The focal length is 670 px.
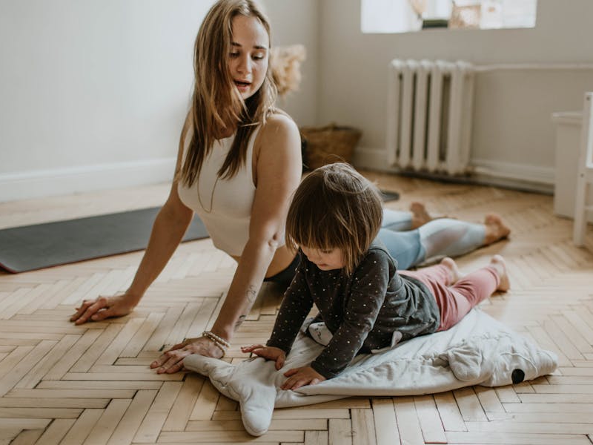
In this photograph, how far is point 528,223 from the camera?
3.12 m

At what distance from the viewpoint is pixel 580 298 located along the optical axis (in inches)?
83.4

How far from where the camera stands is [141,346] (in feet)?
5.86

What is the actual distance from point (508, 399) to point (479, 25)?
10.0 ft

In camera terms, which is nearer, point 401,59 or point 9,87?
point 9,87

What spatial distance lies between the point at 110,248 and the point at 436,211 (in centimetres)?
162

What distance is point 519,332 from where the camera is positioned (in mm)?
1857

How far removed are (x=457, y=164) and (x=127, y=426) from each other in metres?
3.04

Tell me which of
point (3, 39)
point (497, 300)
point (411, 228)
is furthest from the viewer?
point (3, 39)

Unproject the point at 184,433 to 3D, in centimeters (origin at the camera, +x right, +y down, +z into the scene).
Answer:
(-23, 43, 136)

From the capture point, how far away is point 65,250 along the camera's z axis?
2.68 m

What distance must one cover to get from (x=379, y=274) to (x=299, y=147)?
0.46 meters

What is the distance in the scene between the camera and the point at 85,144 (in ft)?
12.8

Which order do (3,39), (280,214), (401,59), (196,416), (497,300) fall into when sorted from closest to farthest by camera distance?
(196,416), (280,214), (497,300), (3,39), (401,59)

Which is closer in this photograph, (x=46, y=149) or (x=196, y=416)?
(x=196, y=416)

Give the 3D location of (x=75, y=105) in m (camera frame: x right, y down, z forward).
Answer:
(-1.25, -0.66, 3.82)

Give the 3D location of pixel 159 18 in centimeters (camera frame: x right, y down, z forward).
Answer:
(-83, -123, 406)

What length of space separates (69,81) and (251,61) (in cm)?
242

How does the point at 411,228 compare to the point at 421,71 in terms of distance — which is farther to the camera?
the point at 421,71

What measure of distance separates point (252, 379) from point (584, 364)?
833mm

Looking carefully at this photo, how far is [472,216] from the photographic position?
330 cm

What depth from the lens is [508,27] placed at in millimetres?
3836

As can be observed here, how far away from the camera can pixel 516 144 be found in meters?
3.86
